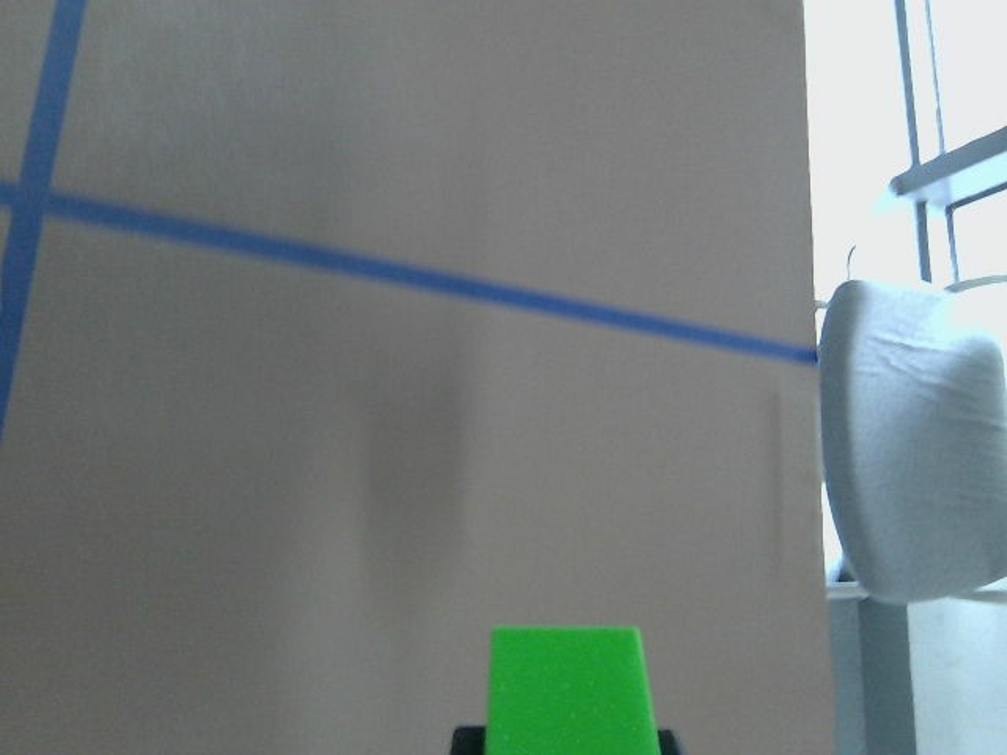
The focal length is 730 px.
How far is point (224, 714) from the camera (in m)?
0.304
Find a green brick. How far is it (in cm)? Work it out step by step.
Pixel: (568, 685)
Edge pixels: (490, 691), (649, 691)
Span in pixels = 649 - 490 = 159 px
True span ≈ 3.1 cm
Depth = focal length × true span / span in pixels = 730 × 3.1 / 159 = 14.2 cm
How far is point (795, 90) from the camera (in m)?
0.512
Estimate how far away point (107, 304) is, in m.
0.303
